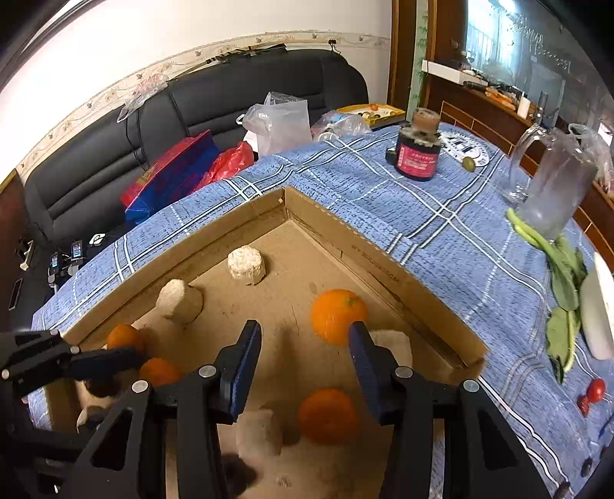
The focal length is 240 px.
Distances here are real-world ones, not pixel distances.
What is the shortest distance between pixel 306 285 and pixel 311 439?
11.0 cm

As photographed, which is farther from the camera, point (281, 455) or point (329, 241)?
point (329, 241)

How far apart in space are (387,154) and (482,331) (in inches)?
9.43

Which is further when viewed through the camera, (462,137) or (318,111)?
(318,111)

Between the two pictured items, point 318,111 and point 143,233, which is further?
point 318,111

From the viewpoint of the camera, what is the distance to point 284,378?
13.8 centimetres

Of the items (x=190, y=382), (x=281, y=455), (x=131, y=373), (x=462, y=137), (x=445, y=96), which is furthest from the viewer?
(x=445, y=96)

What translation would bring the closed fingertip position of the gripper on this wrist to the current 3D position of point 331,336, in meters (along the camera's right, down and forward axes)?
(0.016, 0.007, 0.010)

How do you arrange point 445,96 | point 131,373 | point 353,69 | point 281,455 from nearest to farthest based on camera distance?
point 281,455 < point 131,373 < point 445,96 < point 353,69

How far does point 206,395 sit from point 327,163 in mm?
272

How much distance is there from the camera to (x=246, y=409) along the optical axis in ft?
0.412

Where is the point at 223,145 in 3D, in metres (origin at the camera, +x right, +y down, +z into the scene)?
(-0.318, -0.478, 0.821)

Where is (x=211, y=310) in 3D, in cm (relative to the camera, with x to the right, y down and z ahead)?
(-7.0, 3.5, 16.9)

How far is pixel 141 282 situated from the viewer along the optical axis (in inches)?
6.18

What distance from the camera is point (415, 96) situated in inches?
37.75

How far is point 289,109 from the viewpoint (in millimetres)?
586

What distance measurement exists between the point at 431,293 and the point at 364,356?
0.214 ft

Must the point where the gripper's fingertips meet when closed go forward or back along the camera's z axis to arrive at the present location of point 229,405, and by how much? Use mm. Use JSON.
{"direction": "back", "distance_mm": 64}

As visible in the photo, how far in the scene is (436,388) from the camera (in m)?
0.067

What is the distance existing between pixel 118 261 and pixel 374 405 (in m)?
0.258

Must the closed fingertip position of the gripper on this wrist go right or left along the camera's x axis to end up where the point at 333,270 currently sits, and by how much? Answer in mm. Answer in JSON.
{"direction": "right", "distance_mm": 22}

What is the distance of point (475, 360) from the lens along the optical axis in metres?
0.108

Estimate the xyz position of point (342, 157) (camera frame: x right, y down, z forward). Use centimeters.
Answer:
(4.9, -13.5, 27.3)

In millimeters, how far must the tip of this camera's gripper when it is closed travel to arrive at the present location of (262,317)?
46

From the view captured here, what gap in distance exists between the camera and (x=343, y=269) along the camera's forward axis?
0.185m

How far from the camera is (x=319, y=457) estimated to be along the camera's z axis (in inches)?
4.19

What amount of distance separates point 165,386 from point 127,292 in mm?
126
